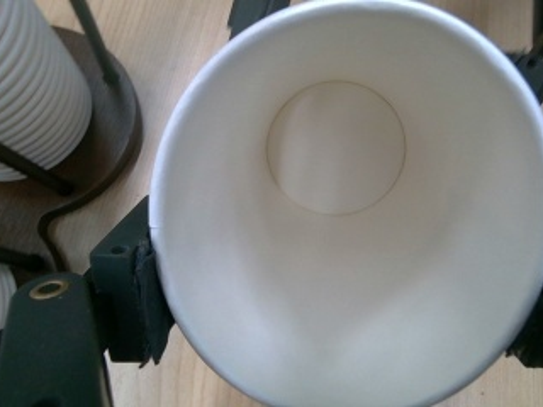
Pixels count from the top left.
How far does the camera sit from the surface at (272, 351)?
[a] 4 centimeters
[b] 7 centimeters
b
Which is nearest the camera out of the surface at (165, 107) and the surface at (187, 194)?
[a] the surface at (165, 107)
[b] the surface at (187, 194)
b
how far between the surface at (419, 236) and the surface at (146, 267)
[a] 3 centimeters
[b] 2 centimeters
[c] 1 centimeter
[d] 6 centimeters
d
The surface at (146, 267): less than 10 centimeters from camera?
[a] No
[b] Yes
b
Depth estimate for the surface at (212, 207), please.
[a] 31 centimeters
[b] 8 centimeters
[c] 15 centimeters
[d] 61 centimeters
b
